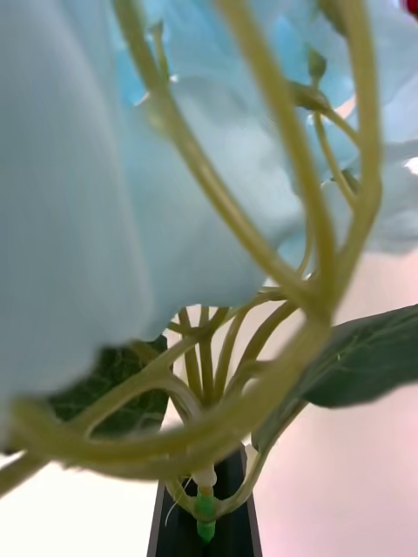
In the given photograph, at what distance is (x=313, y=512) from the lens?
198 mm

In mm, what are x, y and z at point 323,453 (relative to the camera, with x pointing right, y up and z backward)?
(68, -103, -199)

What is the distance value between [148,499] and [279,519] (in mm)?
79

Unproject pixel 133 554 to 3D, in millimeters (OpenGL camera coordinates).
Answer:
(-44, -165, -201)

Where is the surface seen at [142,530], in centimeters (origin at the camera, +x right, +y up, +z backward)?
(-3.9, -15.1, -20.2)

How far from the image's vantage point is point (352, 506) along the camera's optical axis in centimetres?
19.7

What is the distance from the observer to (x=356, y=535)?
197mm

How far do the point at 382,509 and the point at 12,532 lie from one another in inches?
8.74

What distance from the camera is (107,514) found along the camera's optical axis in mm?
204

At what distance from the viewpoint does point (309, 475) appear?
0.653 ft

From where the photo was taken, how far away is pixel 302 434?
7.89 inches

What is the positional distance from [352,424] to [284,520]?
0.070 meters

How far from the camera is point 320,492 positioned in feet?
0.651

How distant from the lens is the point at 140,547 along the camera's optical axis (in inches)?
7.92

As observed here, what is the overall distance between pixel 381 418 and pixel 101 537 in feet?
0.596

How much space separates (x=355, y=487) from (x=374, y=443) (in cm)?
2.8

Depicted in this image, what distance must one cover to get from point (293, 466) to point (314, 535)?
4.2cm

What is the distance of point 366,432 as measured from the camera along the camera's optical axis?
0.198 m
